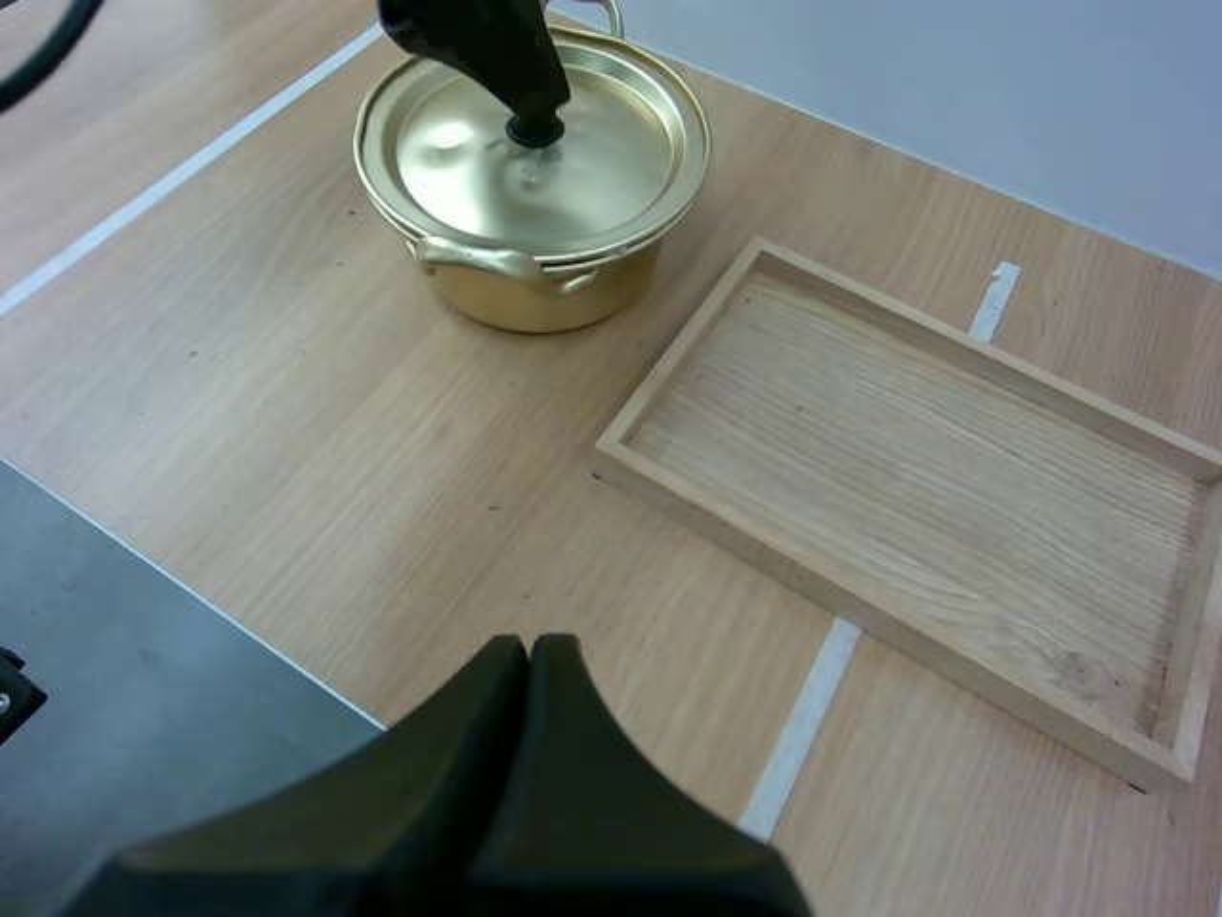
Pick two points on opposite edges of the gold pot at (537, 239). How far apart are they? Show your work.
Actual size ~ 15.9 cm
Opposite edges: (392, 223), (706, 128)
Size in pixels = sqrt((706 - 392)**2 + (223 - 128)**2) = 328 px
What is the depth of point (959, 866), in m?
0.272
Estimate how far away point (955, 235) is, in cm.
43.7
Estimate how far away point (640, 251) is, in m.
0.351
